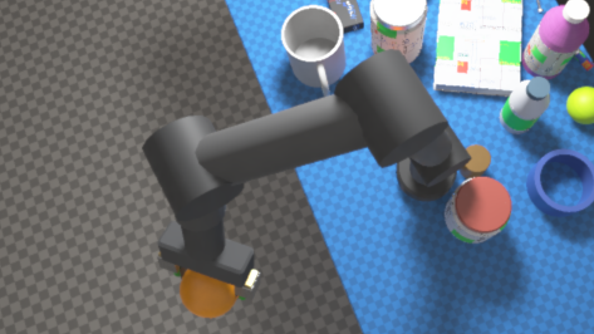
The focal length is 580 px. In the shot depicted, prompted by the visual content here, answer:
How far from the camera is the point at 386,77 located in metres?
0.455

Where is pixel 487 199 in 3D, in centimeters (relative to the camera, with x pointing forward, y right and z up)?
(75.1, 25.1, -4.2)

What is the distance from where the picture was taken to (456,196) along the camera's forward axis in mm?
759

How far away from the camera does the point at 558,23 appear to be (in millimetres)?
756

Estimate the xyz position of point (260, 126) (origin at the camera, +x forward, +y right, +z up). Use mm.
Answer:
(511, -31, 36)

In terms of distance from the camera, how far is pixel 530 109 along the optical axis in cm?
77.4

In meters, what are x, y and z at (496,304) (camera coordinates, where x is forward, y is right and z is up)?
(0.820, 0.284, -0.196)

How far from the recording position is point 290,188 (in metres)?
1.806

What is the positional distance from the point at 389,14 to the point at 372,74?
0.372 meters

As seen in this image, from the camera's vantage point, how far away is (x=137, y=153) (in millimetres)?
1898

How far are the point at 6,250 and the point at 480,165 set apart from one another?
156.5 cm

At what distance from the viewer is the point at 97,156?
191.3 centimetres

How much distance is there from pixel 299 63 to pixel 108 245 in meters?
1.199

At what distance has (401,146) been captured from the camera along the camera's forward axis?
45.1 centimetres

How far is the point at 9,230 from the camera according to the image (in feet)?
6.212

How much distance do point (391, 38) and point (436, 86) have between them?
0.123 metres
